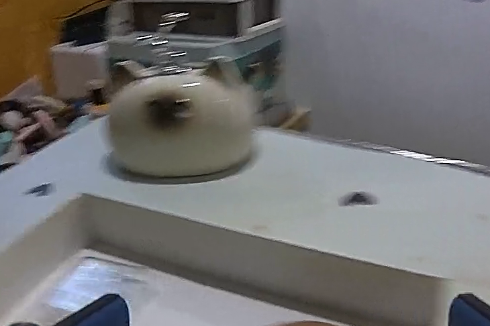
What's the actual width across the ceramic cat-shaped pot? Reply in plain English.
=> I'd estimate 119 mm.
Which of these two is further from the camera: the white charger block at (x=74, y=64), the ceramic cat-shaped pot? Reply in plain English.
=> The white charger block is deeper.
